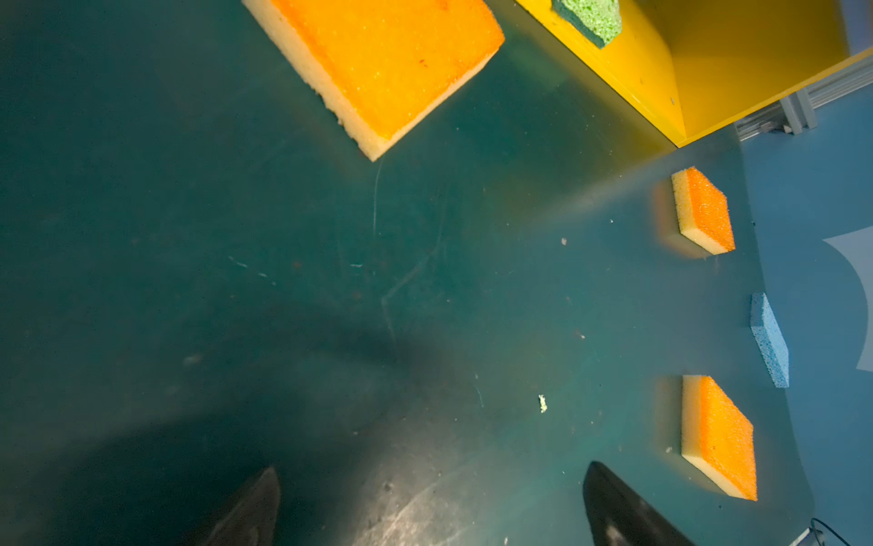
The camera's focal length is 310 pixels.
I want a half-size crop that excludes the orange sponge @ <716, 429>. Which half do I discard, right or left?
right
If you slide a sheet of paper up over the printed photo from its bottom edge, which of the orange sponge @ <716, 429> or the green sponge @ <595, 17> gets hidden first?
the orange sponge
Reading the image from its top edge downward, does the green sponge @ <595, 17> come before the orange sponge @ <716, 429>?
yes
